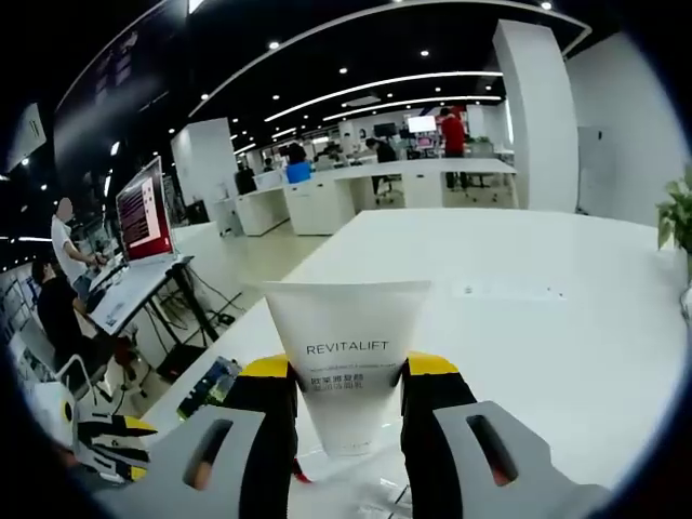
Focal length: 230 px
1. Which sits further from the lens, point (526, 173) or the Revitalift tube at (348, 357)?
point (526, 173)
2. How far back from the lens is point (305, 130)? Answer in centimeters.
about 541.0 cm
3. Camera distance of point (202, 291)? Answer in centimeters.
about 171.0 cm
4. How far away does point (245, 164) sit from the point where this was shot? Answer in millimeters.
about 4919 mm
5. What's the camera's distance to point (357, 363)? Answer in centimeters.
about 8.3 cm
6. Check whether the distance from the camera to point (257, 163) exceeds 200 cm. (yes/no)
yes
